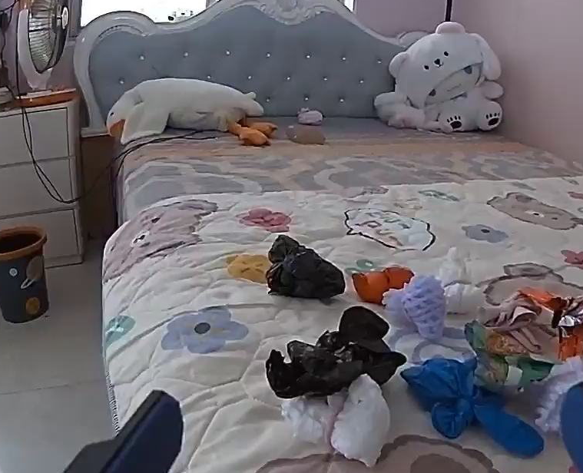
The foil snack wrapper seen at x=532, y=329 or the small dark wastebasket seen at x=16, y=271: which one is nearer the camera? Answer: The foil snack wrapper
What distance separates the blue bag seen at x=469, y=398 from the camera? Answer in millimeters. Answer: 317 millimeters
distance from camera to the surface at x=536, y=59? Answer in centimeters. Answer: 199.8 centimeters
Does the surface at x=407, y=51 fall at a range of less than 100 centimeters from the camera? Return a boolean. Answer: False
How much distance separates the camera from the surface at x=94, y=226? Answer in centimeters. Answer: 213.4 centimeters
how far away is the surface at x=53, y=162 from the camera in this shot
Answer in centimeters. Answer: 173.6 centimeters
